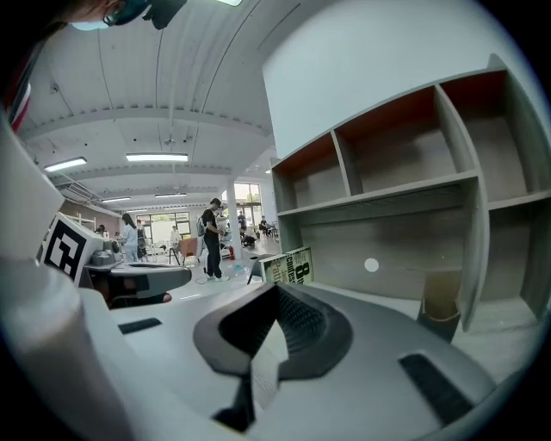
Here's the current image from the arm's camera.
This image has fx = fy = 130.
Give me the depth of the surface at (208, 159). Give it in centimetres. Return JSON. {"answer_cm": 293.0}
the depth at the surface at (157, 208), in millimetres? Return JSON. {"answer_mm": 3911}
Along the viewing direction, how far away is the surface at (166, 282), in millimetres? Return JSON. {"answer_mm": 120}
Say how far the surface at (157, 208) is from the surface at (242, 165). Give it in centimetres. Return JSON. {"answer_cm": 380.3}
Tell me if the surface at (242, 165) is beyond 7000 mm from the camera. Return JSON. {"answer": false}
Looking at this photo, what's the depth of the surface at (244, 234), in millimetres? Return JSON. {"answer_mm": 4250}
